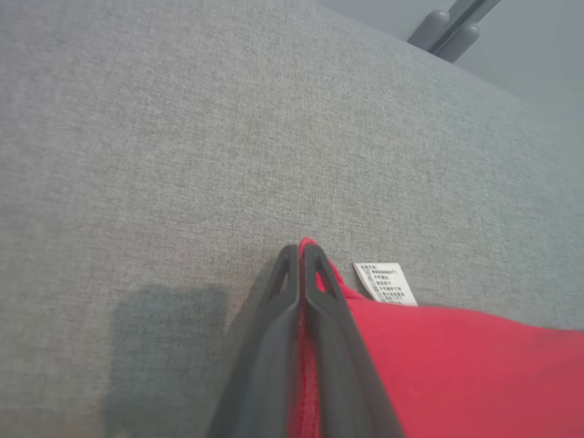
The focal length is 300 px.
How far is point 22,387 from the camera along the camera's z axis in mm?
89

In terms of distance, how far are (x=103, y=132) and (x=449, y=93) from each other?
228 mm

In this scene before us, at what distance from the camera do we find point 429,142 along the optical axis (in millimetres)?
189

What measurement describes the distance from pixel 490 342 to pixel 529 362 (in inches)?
1.20

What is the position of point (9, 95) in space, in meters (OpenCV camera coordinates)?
(-0.108, -0.047, 0.116)

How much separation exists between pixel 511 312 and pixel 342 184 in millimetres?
129

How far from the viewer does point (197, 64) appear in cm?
15.0

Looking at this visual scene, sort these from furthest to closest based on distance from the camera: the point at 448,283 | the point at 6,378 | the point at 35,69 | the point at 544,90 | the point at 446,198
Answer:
the point at 544,90
the point at 446,198
the point at 448,283
the point at 35,69
the point at 6,378

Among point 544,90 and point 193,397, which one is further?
point 544,90

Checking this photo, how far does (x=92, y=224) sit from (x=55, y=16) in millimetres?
101

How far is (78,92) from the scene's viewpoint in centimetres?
12.5

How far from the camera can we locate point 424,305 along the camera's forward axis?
0.14 metres

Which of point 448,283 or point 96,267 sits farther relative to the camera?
point 448,283

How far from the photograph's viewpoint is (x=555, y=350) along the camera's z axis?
0.516 feet

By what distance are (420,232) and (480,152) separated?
9.7 cm

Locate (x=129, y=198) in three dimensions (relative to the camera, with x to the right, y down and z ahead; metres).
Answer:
(-0.063, -0.008, 0.117)

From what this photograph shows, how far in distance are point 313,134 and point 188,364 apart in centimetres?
12.0

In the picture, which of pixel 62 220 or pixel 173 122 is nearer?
pixel 62 220

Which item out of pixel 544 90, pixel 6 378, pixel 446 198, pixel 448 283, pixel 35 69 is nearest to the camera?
pixel 6 378

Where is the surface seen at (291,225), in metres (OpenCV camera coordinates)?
(0.000, 0.003, 0.136)

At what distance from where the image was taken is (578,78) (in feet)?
1.96

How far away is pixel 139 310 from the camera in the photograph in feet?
0.35

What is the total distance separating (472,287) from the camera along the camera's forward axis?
161 mm
